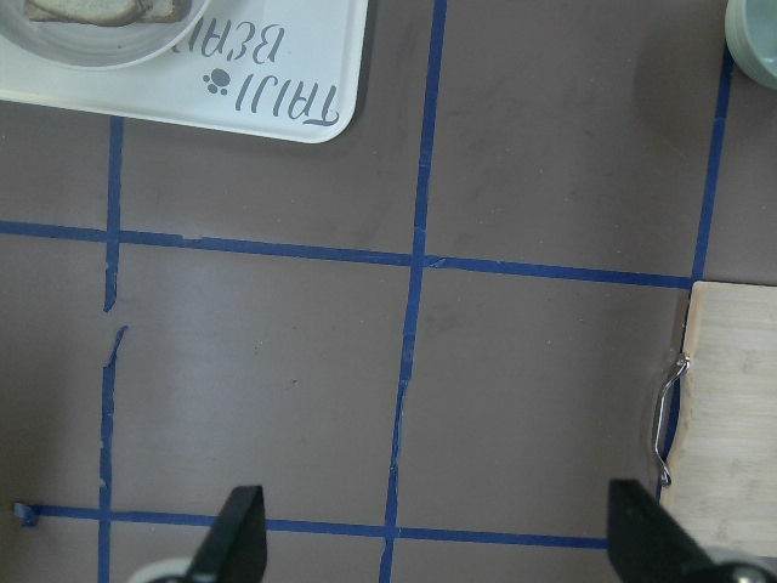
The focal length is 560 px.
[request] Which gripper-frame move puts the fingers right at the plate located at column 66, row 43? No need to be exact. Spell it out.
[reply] left twenty-six centimetres; up twenty-one centimetres; forward twenty-nine centimetres
